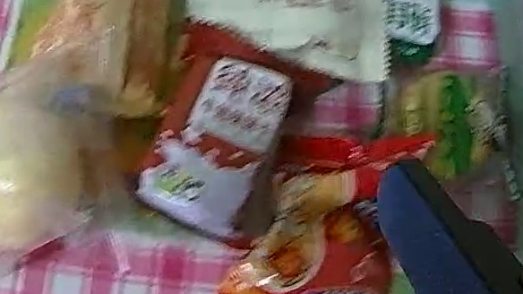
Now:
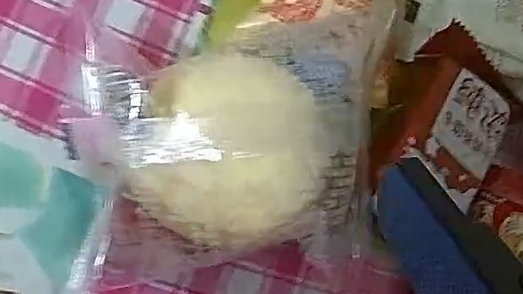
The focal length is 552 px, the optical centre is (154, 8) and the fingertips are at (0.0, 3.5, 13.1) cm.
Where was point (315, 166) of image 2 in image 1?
[41, 168]
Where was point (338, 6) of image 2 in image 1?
[68, 43]
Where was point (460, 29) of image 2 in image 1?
[205, 25]
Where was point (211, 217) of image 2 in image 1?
out of view
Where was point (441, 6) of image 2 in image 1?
[203, 11]
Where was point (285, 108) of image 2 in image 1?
[13, 132]
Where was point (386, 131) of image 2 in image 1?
[157, 132]
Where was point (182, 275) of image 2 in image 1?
[14, 282]
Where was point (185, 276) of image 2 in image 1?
[17, 283]
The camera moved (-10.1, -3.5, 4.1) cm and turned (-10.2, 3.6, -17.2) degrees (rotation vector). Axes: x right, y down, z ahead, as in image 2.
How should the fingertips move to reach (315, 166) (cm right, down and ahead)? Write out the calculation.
Same point in image 1: (41, 168)
Lens distortion: large, but it has little effect on this depth
With the camera's turn undone = (41, 168) rotated by (10.2, -3.6, 17.2) degrees = (-19, 24)
Disparity in x = -19 - 315 = -334 px
Pixels from centre = -19 - 154 = -173 px
Depth = (focal length * move right - pixels from centre * move ahead) / disparity = (552 * (-10.1) - (-173) * 4.1) / (-334) = (-5575.2 - (-709.3)) / (-334) = -4865.9 / (-334) = 14.6 cm
Right of the camera: about 4.5 cm
Down from the camera: about 4.4 cm
Offset = (right, down, depth) - fingertips = (4.5, 4.4, 14.6) - (0.0, 3.5, 13.1) = (4.5, 0.9, 1.5) cm
Would closing now pinch that exact spot? maybe
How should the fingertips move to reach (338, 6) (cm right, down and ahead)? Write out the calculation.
Same point in image 1: (68, 43)
Lens distortion: small
With the camera's turn undone = (68, 43) rotated by (10.2, -3.6, 17.2) degrees = (40, -87)
Disparity in x = 40 - 338 = -298 px
Pixels from centre = 40 - 154 = -114 px
Depth = (focal length * move right - pixels from centre * move ahead) / disparity = (552 * (-10.1) - (-114) * 4.1) / (-298) = (-5575.2 - (-467.4)) / (-298) = -5107.8 / (-298) = 17.1 cm
Right of the camera: about 6.0 cm
Down from the camera: about 0.0 cm
Offset = (right, down, depth) - fingertips = (6.0, 0.0, 17.1) - (0.0, 3.5, 13.1) = (6.0, -3.5, 4.0) cm
Would closing now pinch that exact spot? no
